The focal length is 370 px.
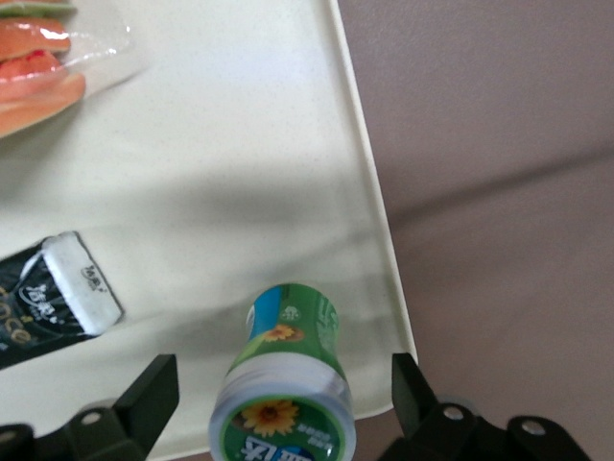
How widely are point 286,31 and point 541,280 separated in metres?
0.19

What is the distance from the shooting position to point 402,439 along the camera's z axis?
0.08m

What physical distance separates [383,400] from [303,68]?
193 millimetres

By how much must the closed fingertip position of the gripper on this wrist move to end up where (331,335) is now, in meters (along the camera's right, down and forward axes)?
(0.019, -0.004, 0.020)

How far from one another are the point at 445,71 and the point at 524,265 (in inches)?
4.44

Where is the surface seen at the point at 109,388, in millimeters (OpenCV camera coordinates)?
(-124, 97, 226)

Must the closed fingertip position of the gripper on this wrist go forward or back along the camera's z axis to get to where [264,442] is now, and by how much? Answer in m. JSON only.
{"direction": "back", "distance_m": 0.022}

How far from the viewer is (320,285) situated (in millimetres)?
205

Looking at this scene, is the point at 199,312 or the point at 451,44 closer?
the point at 451,44

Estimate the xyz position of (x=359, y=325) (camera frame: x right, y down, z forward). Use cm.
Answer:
(2.7, 5.4, 21.1)

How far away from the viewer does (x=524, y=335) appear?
21.6 cm

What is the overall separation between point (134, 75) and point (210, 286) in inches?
4.44

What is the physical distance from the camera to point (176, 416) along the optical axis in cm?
23.2

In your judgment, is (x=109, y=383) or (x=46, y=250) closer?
(x=46, y=250)

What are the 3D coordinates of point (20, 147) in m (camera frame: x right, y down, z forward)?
(-0.145, -0.042, 0.183)

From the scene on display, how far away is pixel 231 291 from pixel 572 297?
0.19 meters

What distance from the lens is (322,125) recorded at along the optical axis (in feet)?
0.59

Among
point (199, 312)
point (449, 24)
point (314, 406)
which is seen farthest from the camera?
point (199, 312)

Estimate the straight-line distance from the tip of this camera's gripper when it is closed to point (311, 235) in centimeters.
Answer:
6.6

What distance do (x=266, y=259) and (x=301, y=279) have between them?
0.02 metres

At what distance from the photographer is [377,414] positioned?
225mm

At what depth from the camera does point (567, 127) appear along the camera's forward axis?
0.18 m

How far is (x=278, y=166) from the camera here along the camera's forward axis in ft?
0.61

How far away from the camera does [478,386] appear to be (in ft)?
0.74

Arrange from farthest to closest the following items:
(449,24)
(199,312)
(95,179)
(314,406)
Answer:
(199,312) → (95,179) → (449,24) → (314,406)

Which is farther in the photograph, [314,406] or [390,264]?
[390,264]

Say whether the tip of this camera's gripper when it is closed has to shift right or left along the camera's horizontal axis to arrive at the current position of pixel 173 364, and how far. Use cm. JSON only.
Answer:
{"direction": "left", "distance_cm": 4.3}
